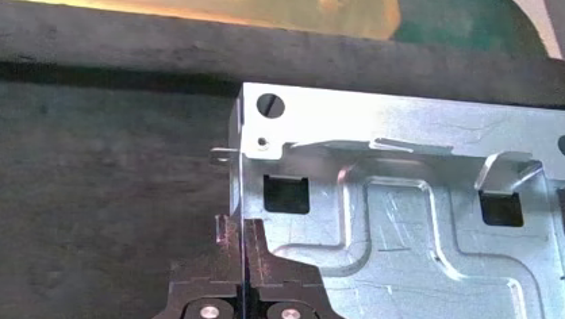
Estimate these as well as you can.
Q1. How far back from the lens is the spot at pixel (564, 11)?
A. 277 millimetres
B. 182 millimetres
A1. A

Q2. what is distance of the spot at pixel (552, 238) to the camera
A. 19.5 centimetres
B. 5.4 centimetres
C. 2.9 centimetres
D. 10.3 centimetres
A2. A

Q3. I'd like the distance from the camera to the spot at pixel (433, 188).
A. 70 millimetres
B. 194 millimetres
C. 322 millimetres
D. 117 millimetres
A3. B

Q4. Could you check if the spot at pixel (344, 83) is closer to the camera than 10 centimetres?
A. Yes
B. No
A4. B

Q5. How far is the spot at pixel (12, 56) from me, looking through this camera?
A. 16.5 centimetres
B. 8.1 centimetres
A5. A

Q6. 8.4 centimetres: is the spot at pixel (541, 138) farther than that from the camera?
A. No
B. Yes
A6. B

